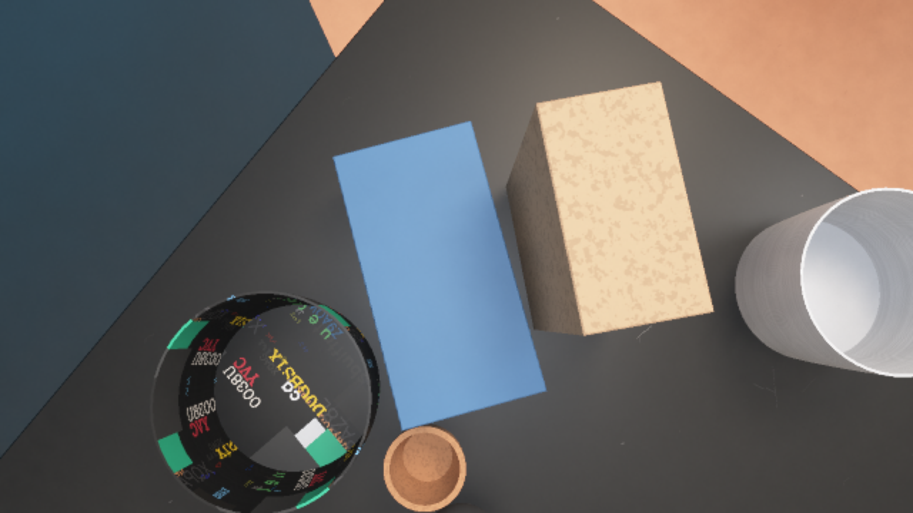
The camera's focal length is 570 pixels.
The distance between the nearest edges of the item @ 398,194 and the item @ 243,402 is 9 mm.
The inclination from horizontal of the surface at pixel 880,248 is 86 deg.
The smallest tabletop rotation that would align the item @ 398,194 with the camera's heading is 14 deg.
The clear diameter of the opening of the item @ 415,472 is 46 mm.
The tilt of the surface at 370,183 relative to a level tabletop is 0 deg.
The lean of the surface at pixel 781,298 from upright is 2 deg.
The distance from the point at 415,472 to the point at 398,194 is 199 mm.
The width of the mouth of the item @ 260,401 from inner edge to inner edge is 128 mm.
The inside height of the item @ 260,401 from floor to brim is 74 mm.
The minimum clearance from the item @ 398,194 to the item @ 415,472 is 5 mm.
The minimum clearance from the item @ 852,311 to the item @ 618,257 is 90 mm.
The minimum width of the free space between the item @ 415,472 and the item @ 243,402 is 16 mm.
